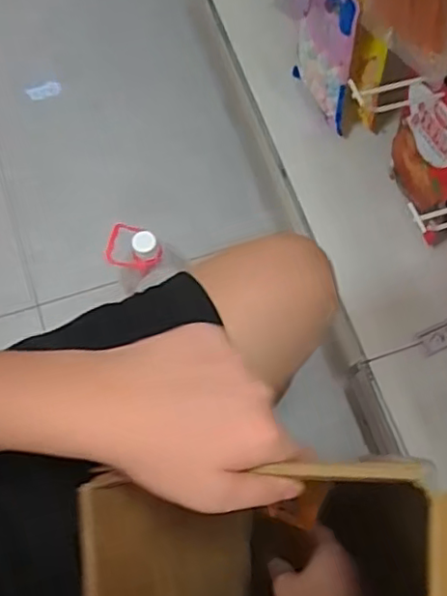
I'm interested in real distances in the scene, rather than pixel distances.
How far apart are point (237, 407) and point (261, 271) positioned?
217mm

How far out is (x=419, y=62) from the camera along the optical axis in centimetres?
78.3

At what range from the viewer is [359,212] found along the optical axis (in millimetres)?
1241

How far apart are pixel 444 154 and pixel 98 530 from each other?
0.727m

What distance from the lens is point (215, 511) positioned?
31.4 centimetres

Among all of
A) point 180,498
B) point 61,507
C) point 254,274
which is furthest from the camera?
point 254,274

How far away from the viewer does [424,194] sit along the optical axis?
93.6 centimetres

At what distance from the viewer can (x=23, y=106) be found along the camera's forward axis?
218.1 centimetres

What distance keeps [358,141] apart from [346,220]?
0.165m

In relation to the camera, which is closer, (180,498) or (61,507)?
(180,498)

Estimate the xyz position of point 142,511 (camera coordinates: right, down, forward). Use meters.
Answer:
(-0.059, 0.157, 0.426)

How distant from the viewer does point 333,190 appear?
1.247 metres

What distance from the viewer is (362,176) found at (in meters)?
1.203

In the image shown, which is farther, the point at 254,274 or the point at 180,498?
the point at 254,274

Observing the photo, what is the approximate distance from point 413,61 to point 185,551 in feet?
2.175

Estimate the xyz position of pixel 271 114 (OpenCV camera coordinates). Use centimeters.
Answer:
(10.7, -36.5, 130.9)

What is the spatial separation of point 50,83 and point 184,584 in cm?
210.7

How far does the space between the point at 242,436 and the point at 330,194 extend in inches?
39.60

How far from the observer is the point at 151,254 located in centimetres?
82.8

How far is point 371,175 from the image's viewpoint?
3.921ft

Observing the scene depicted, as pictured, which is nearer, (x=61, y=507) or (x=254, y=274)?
(x=61, y=507)

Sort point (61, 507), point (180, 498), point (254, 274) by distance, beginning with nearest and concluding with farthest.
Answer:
point (180, 498) < point (61, 507) < point (254, 274)

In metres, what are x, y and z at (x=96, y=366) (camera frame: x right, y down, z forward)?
(-0.064, 0.038, 0.315)
